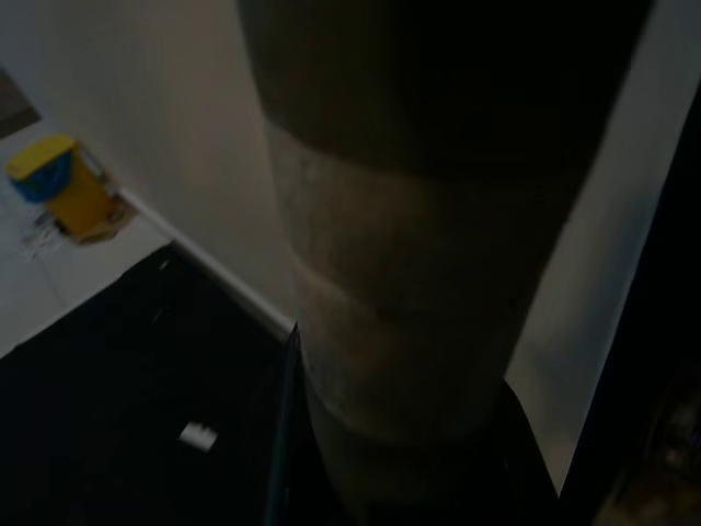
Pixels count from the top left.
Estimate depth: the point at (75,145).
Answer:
About 107.1 cm from the camera.
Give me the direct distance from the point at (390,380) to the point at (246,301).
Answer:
It comes to 89.1 cm.
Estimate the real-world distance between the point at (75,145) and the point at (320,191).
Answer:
That's roughly 125.7 cm.
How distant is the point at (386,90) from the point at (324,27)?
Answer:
Roughly 0.8 cm in a straight line.
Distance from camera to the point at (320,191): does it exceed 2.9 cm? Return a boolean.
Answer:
true
